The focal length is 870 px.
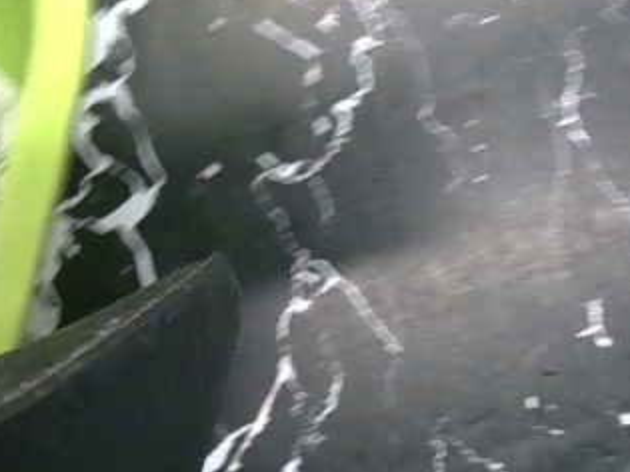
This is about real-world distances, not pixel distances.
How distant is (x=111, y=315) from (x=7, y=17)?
0.119 meters

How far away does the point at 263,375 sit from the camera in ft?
0.842

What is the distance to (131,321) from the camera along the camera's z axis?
12.0 centimetres

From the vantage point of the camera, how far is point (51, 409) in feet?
0.320

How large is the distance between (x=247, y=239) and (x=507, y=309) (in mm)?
79

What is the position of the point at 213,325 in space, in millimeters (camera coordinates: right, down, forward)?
(-15, 14, 145)

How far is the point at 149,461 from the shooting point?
122mm

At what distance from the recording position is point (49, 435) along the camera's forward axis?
98mm

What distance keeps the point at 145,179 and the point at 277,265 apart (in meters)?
0.042

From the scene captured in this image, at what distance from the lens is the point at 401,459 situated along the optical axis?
26.5 cm

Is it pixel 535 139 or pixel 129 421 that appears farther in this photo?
pixel 535 139

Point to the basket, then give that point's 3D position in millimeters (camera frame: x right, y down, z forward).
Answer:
(39, 139), at (-46, -17, 162)

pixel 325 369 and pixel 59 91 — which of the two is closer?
pixel 59 91

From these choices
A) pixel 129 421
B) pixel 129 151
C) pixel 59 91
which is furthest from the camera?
pixel 129 151

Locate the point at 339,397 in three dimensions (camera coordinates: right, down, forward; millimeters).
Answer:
(8, 47, 260)

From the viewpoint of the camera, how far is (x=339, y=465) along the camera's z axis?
26.3cm

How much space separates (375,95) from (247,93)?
0.114 feet

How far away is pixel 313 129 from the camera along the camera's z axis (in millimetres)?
245
